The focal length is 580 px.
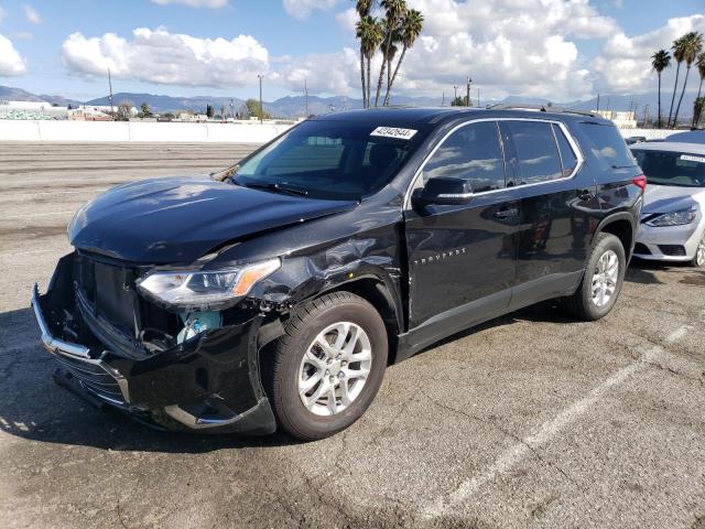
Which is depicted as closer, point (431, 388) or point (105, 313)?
point (105, 313)

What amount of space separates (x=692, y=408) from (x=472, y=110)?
98.8 inches

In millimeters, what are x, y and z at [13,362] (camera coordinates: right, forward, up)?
(-2440, 4207, -702)

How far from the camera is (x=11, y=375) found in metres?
4.00

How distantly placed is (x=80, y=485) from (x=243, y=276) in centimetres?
133

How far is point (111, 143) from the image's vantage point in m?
31.9

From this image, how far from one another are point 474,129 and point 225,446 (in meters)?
2.66

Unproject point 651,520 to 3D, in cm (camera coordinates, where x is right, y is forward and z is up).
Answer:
(141, 275, -120)

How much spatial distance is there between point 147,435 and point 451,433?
1.76 metres

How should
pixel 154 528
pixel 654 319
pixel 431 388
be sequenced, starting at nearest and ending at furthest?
pixel 154 528, pixel 431 388, pixel 654 319

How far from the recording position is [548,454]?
3.27 m

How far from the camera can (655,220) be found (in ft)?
23.6

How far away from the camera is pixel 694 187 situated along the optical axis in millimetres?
7691

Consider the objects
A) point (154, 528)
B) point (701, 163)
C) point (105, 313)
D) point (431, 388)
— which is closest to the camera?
point (154, 528)

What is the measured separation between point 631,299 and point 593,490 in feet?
12.7

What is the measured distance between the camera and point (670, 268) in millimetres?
7703

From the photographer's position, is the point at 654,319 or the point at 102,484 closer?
the point at 102,484

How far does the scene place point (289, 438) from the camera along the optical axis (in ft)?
11.0

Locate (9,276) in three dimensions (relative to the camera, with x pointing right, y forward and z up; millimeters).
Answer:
(-3653, 6219, -123)

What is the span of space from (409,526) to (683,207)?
6.22 meters

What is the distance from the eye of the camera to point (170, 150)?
2727 centimetres

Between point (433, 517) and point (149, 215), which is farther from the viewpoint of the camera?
point (149, 215)

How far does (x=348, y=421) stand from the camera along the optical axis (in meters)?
3.42
